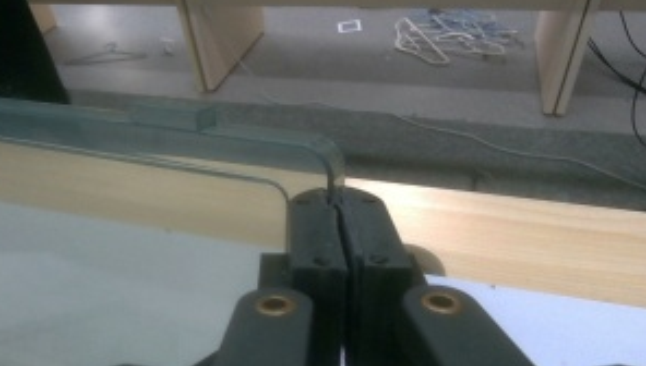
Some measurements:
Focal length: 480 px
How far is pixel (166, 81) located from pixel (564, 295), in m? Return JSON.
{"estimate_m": 1.80}

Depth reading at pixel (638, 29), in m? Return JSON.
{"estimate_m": 1.83}

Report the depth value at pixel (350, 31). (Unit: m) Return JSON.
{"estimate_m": 2.07}

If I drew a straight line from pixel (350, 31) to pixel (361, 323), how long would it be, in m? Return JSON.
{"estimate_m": 2.10}

